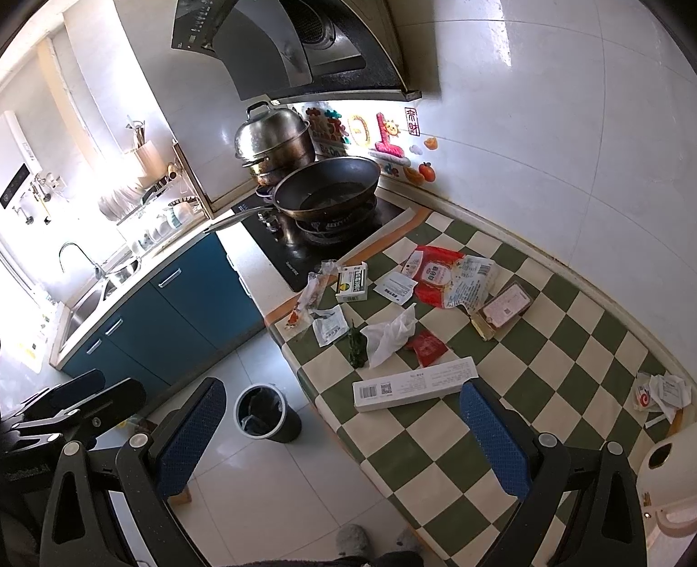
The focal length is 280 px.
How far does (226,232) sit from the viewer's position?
1.005m

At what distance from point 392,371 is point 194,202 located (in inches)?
43.33

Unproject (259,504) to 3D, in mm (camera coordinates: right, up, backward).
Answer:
(-393, -971, -909)

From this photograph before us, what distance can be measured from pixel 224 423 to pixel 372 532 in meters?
0.909

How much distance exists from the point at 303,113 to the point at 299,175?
437mm

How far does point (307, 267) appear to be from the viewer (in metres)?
0.731

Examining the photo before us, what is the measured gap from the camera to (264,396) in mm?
1101

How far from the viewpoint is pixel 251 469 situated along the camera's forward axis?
1033mm

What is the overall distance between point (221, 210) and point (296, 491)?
1274 mm

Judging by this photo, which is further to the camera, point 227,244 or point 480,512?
point 227,244

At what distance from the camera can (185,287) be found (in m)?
1.141

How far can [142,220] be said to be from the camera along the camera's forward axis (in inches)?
38.43

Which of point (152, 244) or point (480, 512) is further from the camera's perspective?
point (152, 244)

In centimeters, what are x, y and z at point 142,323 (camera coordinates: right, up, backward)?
(-97.7, -17.7, -106.2)

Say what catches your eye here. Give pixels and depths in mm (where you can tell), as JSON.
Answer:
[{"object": "small bin", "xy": [264, 413], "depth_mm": 1121}, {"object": "white appliance", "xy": [673, 486]}]

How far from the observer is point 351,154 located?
957 mm

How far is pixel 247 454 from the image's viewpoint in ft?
3.577

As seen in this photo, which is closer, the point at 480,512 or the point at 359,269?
the point at 480,512
